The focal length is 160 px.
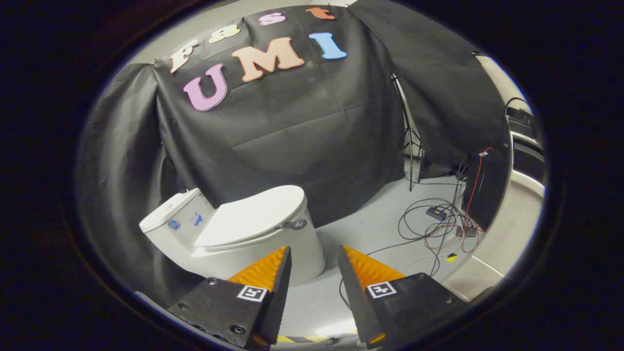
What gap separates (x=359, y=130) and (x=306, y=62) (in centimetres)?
53.6

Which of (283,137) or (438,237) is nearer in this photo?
(438,237)

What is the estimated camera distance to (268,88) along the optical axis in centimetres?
63.9

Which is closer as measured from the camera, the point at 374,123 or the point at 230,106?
the point at 230,106

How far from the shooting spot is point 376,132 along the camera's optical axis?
79.5cm

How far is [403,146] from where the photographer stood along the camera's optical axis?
0.90 m

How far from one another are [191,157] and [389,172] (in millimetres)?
1253

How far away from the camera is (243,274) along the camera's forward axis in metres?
0.08

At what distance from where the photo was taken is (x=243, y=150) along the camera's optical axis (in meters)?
0.73

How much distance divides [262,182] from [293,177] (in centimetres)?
16.8

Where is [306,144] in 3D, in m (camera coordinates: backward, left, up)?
(-0.766, 0.050, 0.200)

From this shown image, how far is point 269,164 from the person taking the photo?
2.543 ft

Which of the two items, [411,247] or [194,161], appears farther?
[194,161]

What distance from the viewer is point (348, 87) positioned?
27.02 inches

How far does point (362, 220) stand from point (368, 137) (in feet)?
1.68

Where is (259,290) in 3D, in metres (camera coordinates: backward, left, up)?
(-0.061, 0.032, -0.072)

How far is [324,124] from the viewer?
744 millimetres

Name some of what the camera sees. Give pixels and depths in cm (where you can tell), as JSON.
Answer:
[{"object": "tank", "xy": [170, 214]}, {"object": "toilet", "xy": [234, 234]}, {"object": "grey floor", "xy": [370, 219], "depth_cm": 74.3}]
